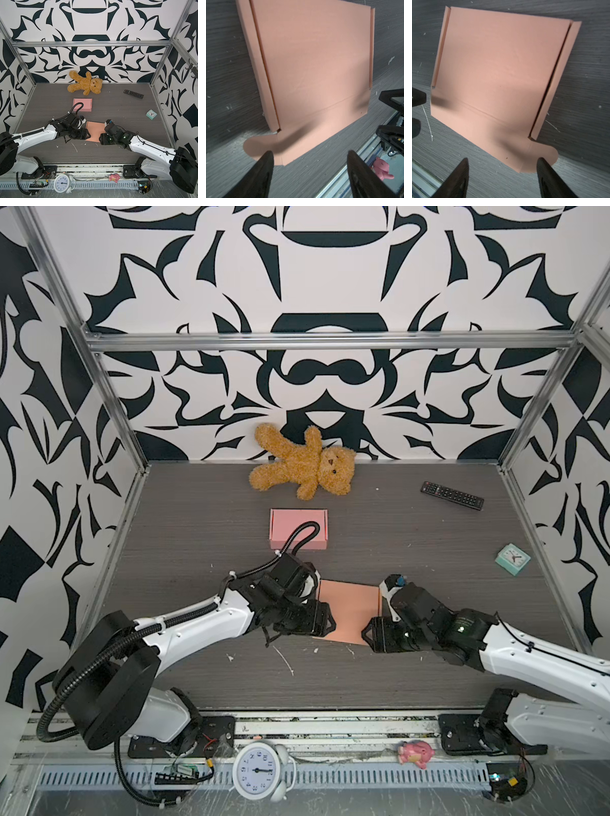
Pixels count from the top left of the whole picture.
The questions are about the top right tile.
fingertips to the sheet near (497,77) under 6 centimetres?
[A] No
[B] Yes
A
